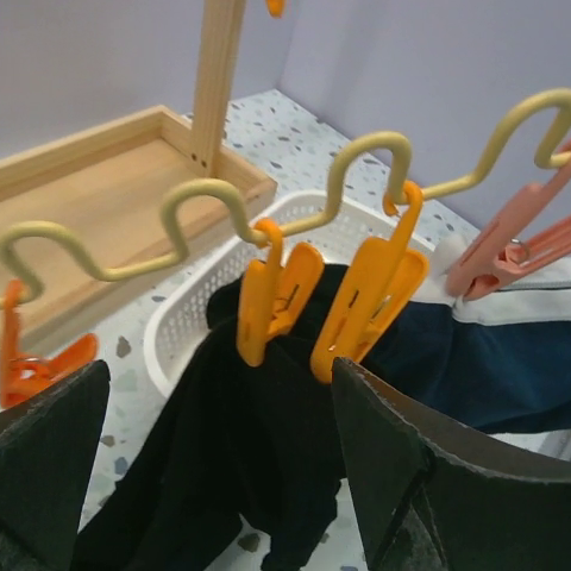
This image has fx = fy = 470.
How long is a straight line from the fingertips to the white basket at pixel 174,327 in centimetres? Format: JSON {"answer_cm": 30.2}
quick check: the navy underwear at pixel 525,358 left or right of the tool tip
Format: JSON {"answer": "right"}
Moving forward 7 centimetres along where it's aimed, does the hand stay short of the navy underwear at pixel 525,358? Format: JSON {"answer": false}
